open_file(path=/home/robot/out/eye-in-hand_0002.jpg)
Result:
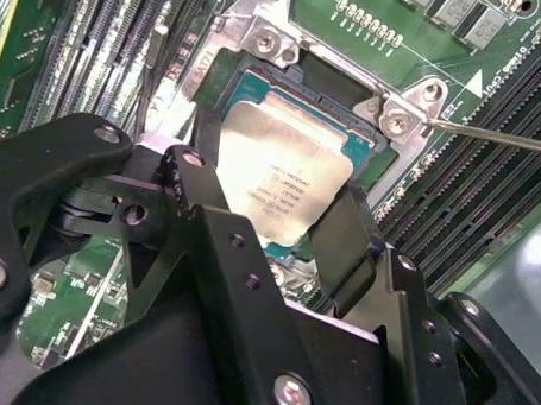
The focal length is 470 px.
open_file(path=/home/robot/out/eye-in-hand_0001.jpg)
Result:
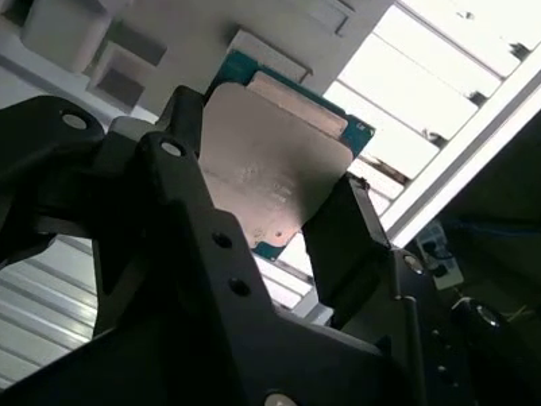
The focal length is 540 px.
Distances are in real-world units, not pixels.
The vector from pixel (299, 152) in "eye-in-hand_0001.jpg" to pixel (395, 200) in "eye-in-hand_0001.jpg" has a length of 12 inches.
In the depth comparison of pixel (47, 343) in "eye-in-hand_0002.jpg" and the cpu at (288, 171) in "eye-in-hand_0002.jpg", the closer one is the cpu at (288, 171) in "eye-in-hand_0002.jpg".
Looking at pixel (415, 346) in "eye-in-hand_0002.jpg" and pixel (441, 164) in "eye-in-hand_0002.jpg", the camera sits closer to pixel (415, 346) in "eye-in-hand_0002.jpg".
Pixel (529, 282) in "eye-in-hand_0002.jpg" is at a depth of 6 inches.
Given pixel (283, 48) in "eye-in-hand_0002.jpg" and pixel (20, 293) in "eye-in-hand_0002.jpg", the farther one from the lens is pixel (283, 48) in "eye-in-hand_0002.jpg".
